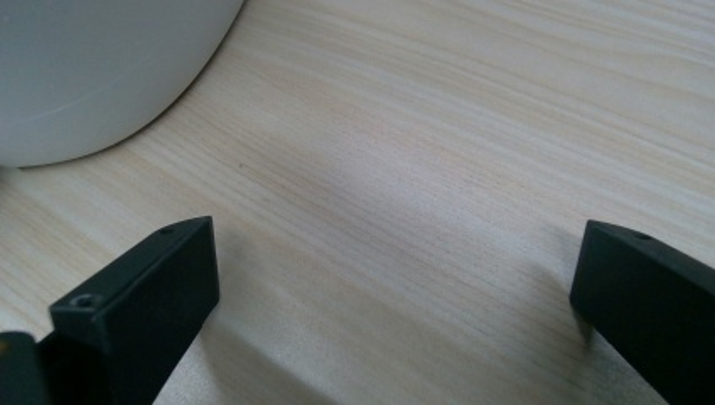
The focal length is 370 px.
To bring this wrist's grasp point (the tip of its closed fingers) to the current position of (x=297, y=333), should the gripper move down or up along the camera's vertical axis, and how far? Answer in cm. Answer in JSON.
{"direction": "down", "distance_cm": 3.6}

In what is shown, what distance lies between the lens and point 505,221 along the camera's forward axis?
0.125 m

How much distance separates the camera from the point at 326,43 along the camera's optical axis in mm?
160

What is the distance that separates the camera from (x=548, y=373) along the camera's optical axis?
0.354 ft

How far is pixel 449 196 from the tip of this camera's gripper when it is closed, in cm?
3.1

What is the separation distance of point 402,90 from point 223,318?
4.25 inches

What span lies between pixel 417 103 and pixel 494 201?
0.049 m

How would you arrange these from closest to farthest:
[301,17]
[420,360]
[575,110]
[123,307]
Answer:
[123,307] < [420,360] < [575,110] < [301,17]

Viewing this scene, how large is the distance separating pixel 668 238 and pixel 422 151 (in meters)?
0.085

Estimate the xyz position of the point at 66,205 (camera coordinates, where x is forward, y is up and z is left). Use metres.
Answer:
(0.145, -0.001, 0.116)

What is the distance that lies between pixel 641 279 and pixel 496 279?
51 mm

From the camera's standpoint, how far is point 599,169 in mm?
129

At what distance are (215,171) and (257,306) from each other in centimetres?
5.6

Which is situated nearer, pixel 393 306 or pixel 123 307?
pixel 123 307

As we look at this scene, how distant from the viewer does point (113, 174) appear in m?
0.148

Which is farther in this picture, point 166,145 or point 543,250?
point 166,145

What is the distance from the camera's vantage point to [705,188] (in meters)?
0.123

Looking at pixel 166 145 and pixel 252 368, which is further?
pixel 166 145

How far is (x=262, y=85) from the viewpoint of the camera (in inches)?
6.10

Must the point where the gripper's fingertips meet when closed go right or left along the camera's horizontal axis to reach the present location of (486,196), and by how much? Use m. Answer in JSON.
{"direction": "right", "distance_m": 0.037}

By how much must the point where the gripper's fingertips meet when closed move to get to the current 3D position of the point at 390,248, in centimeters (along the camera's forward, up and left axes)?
(1.3, -0.9, -0.3)

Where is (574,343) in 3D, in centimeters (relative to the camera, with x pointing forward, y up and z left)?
(11.0, -4.3, -6.6)

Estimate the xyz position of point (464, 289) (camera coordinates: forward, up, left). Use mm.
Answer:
(118, -28, -35)

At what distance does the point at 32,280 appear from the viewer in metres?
0.135

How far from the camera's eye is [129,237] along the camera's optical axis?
0.137 metres

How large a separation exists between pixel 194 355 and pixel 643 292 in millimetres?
113

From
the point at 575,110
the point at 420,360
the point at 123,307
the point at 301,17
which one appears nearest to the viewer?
the point at 123,307
